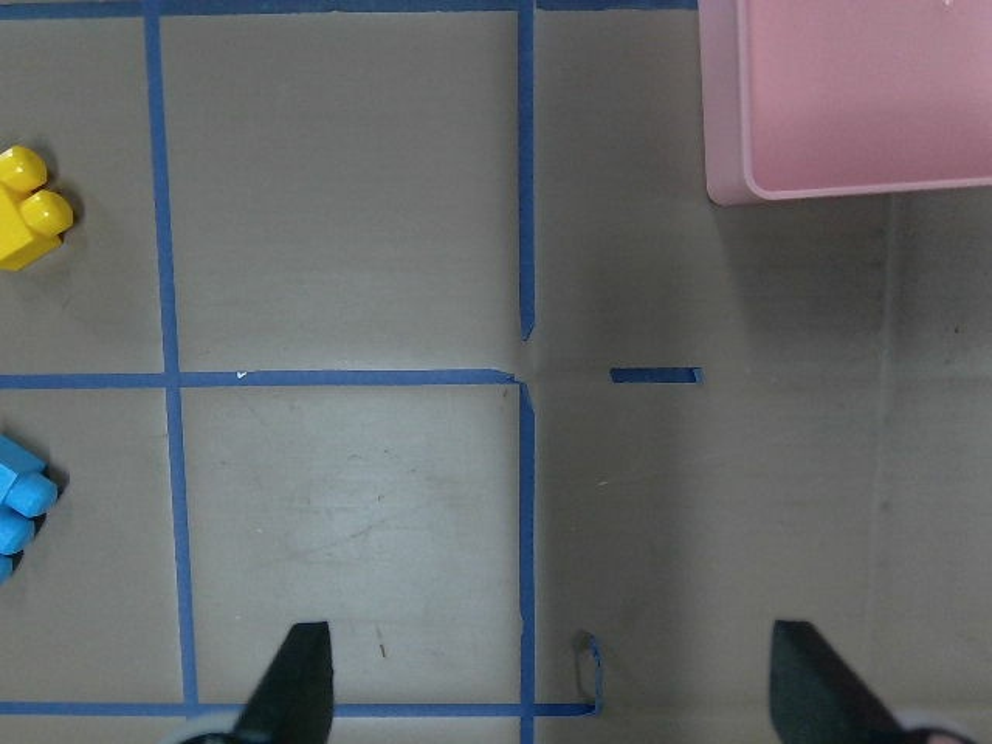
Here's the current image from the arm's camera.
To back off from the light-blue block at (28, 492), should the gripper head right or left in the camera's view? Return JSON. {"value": "right"}
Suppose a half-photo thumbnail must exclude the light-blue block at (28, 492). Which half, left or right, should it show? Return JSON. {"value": "right"}
